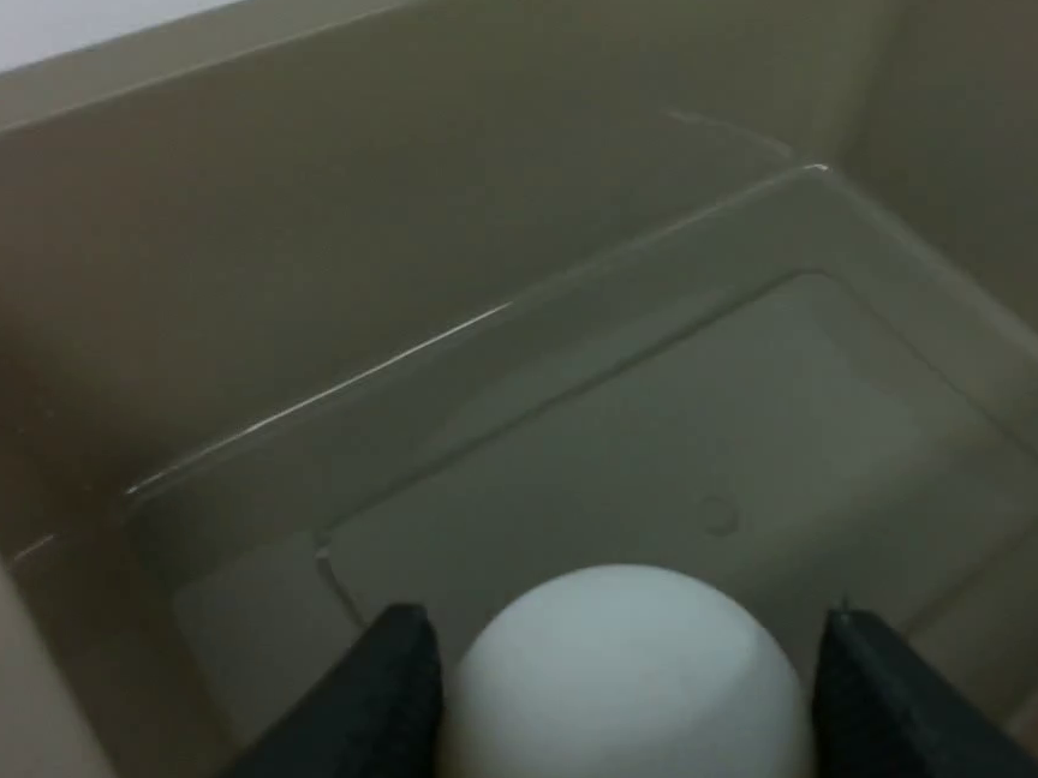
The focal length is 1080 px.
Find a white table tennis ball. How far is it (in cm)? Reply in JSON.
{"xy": [625, 726], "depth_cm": 10.1}
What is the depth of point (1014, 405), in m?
0.328
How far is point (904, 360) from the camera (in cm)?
32.9
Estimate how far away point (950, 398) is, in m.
0.325
